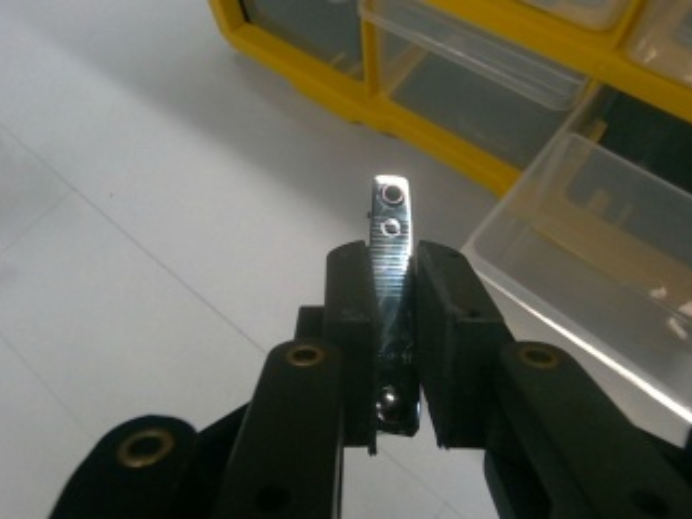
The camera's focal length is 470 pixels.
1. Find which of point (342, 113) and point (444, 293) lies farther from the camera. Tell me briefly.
Point (342, 113) is deeper.
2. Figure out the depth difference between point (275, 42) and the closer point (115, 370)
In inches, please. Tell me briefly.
Around 2.5 inches deeper.
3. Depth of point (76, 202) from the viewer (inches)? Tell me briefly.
Around 12.5 inches.
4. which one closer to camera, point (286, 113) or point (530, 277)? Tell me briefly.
Point (530, 277) is closer.
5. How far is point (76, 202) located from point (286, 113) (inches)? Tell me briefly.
The distance is about 6.1 inches.
